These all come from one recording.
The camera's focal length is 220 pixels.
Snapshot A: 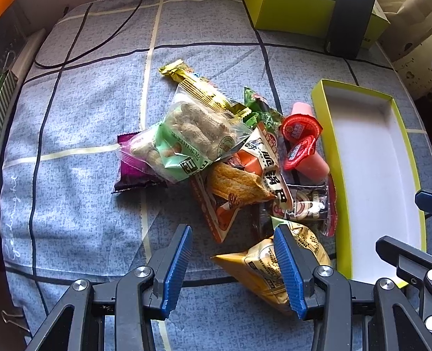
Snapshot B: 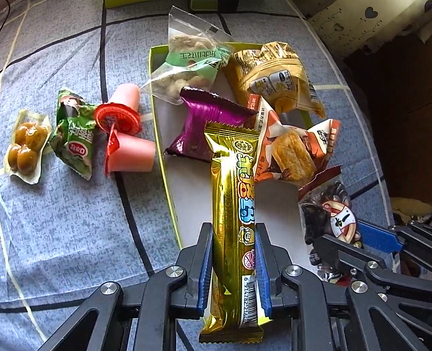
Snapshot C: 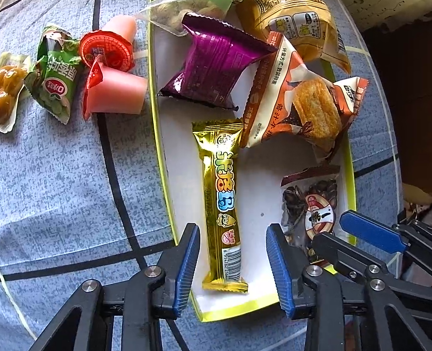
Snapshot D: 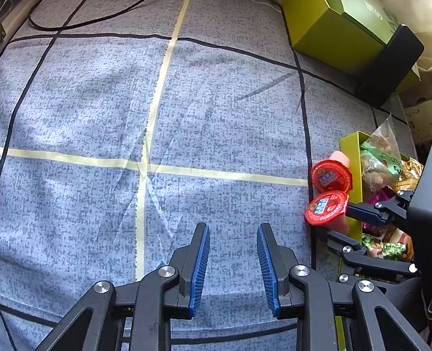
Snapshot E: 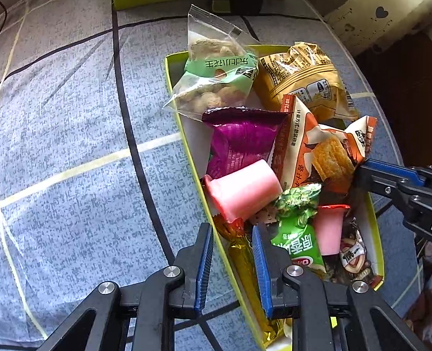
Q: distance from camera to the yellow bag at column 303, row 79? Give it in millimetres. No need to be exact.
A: 154
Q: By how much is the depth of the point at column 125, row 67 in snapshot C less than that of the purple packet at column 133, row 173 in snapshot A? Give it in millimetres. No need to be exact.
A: 60
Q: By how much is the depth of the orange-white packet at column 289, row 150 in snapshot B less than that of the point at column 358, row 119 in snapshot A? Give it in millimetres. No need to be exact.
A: 98
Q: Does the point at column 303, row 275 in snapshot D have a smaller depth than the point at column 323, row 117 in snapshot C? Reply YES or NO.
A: YES
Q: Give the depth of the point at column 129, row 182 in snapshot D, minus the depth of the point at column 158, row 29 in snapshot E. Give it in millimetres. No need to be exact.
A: -32
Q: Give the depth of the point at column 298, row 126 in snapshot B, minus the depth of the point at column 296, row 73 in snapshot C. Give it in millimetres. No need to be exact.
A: 101
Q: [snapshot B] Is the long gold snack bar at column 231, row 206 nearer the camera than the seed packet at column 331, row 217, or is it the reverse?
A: long gold snack bar
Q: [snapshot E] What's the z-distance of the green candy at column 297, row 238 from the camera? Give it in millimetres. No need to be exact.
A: 143
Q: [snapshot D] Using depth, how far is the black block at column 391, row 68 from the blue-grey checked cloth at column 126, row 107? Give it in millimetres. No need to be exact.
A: 384
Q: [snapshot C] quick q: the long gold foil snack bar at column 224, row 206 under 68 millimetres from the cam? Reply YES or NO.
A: NO
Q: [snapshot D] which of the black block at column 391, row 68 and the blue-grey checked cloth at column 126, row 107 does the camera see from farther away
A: black block
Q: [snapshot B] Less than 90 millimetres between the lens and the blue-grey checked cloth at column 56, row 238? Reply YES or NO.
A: NO
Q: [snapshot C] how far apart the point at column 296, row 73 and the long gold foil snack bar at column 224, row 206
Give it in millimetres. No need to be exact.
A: 102
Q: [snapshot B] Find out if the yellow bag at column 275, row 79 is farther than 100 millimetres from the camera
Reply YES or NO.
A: YES
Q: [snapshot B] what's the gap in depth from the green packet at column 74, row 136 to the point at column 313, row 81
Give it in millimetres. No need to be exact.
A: 105
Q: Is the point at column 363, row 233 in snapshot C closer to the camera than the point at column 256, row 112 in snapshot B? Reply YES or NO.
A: YES
